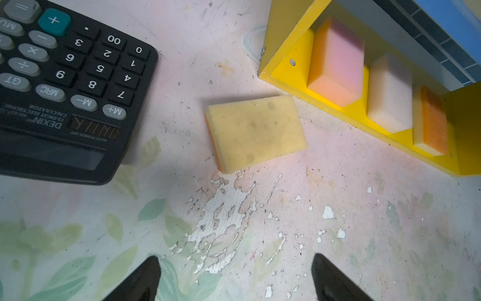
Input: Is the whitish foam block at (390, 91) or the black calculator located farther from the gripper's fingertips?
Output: The whitish foam block
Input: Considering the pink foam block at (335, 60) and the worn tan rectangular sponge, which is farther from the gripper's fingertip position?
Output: The pink foam block
